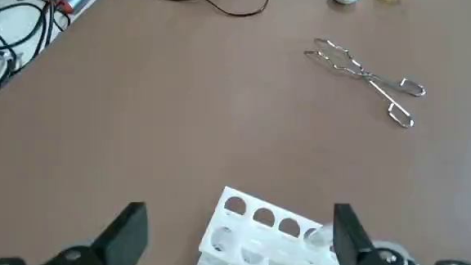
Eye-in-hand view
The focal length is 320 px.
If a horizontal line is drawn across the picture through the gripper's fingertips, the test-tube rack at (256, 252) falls below it.
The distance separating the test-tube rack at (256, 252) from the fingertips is 18.8 centimeters.
